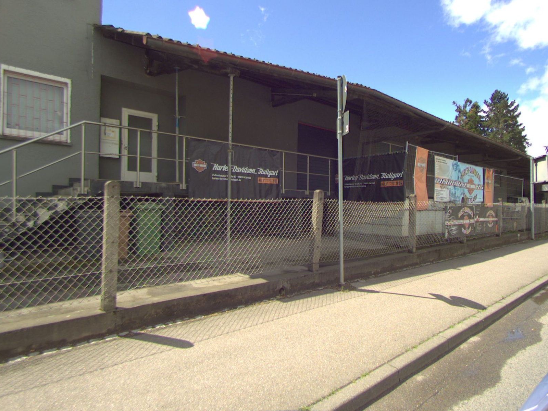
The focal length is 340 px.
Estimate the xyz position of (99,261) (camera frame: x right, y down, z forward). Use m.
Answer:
(-3.18, 0.98, 6.38)

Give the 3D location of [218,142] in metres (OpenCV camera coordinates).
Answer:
(-1.34, -1.47, 8.31)

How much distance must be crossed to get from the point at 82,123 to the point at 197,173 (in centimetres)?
245

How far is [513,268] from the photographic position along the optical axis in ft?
23.7

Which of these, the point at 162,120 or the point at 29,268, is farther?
the point at 162,120

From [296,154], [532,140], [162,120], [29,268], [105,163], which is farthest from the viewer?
[532,140]

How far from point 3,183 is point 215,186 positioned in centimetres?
393

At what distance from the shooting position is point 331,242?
9591 millimetres

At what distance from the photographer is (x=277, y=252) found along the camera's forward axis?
7.74 metres

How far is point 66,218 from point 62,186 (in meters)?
5.31

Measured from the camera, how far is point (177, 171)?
9.96 m

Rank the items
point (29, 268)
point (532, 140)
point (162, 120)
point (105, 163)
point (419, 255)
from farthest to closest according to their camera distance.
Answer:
point (532, 140), point (162, 120), point (105, 163), point (419, 255), point (29, 268)

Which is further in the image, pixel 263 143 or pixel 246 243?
pixel 263 143

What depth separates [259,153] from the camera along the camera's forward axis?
29.8 feet

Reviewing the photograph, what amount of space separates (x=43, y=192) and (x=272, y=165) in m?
5.31

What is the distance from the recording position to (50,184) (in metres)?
7.61

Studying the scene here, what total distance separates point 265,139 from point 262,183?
8.83ft

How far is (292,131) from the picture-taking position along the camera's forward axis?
12103 millimetres

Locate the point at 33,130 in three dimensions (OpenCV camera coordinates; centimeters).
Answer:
(-523, -158, 762)

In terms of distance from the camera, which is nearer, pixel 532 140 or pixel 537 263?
pixel 537 263

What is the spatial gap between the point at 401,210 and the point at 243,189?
14.4 feet

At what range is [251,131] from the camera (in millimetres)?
11004

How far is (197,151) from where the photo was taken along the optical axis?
7.99 meters
